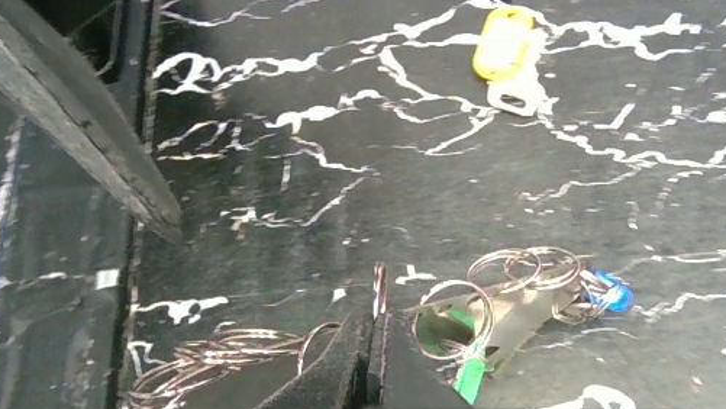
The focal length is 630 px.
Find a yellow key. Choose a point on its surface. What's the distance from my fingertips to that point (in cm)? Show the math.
Where the fingertips would meet: pixel (375, 323), depth ~ 14.9 cm
Yellow key: pixel (503, 50), depth ~ 32.0 cm
Forward = object depth - fingertip depth = 32.0 - 14.9 = 17.1 cm
Right of the fingertips ~ 5.6 cm
Down from the fingertips ~ -11.9 cm
Straight-line distance = sqrt(forward**2 + right**2 + down**2) = sqrt(17.1**2 + 5.6**2 + (-11.9)**2) = 21.6 cm
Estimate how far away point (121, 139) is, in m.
0.13
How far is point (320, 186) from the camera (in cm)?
30.4
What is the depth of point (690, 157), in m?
0.29
